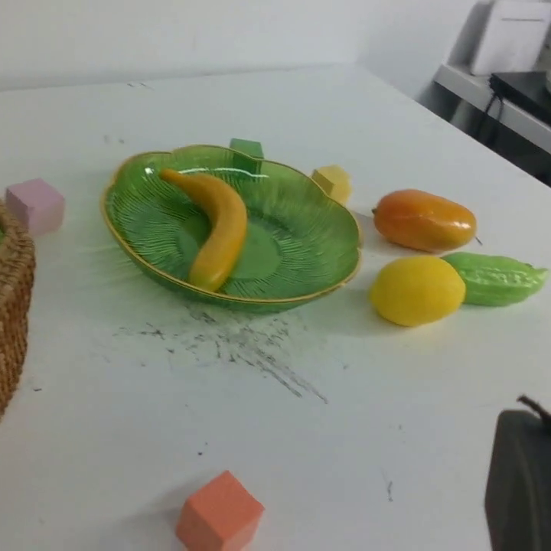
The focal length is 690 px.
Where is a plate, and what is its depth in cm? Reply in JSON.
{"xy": [299, 255], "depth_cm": 68.8}
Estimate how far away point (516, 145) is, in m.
1.368
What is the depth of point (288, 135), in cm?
95.3
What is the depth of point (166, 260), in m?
0.638
